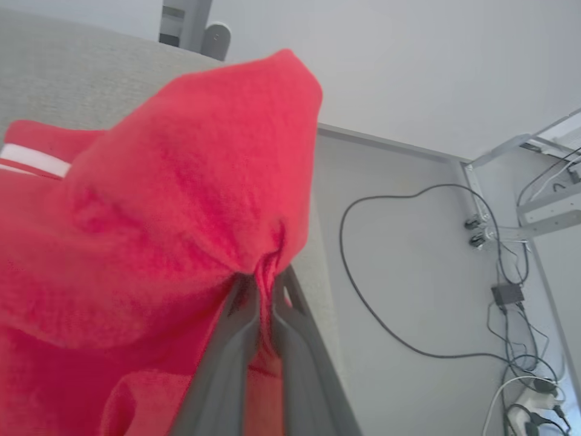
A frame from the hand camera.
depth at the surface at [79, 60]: 25.6 centimetres.
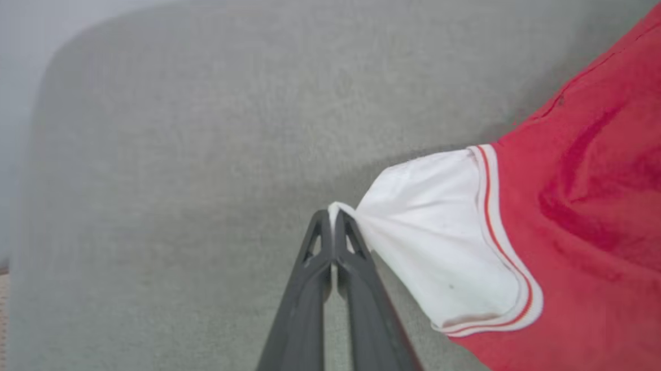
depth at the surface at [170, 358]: 18.4 centimetres.
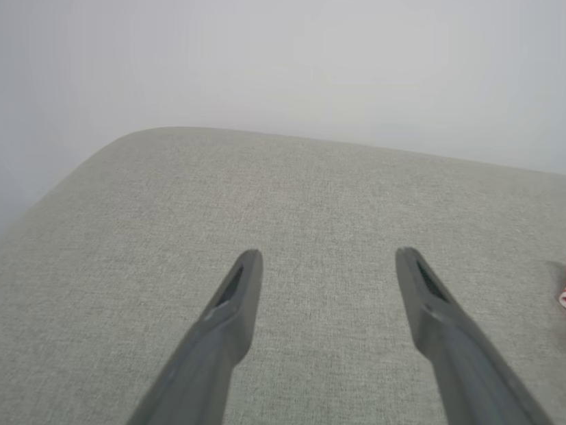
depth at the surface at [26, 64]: 55.9 centimetres.
